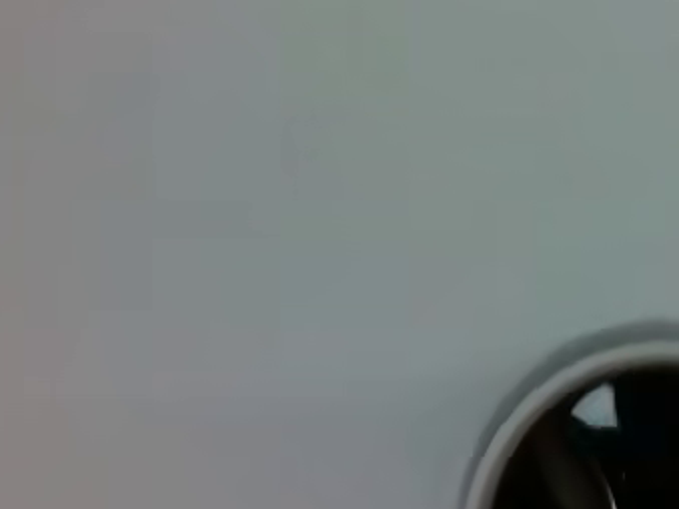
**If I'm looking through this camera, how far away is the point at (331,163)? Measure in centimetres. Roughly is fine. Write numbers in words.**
Thirty-four centimetres.

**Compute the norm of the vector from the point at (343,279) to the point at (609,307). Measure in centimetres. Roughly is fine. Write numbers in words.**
Seven centimetres.

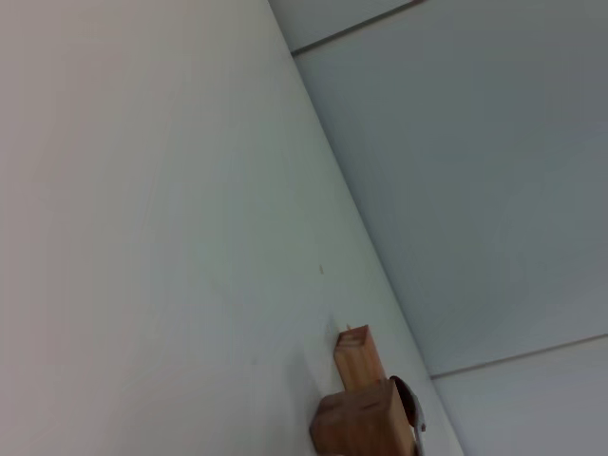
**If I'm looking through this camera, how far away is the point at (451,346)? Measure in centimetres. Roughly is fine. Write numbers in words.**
Sixty-two centimetres.

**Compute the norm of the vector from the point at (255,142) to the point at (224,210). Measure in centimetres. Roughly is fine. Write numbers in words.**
Eight centimetres.

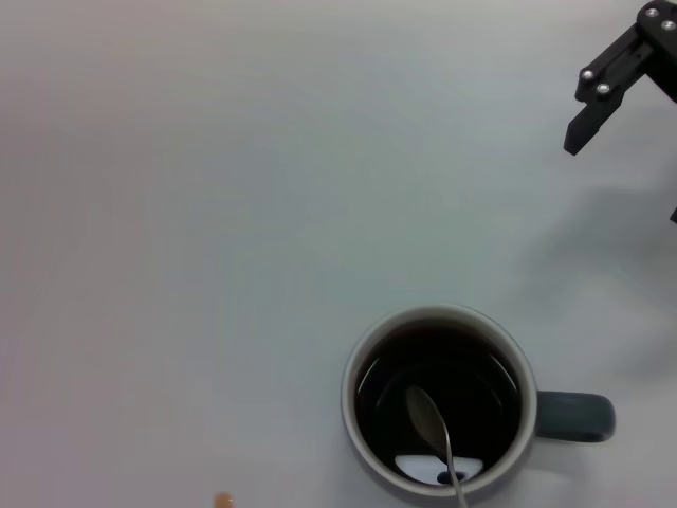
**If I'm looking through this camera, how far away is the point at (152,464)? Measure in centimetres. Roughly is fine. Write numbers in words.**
Thirty-seven centimetres.

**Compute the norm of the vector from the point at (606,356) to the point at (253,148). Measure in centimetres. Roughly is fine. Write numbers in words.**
Twenty-four centimetres.

